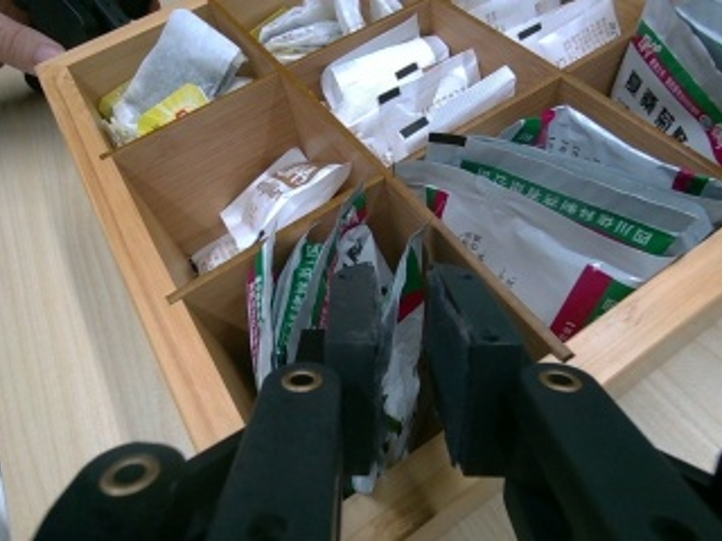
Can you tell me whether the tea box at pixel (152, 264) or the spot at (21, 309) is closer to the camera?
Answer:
The tea box at pixel (152, 264).
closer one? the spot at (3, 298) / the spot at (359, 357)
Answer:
The spot at (359, 357).
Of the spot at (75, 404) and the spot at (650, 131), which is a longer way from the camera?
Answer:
The spot at (75, 404).
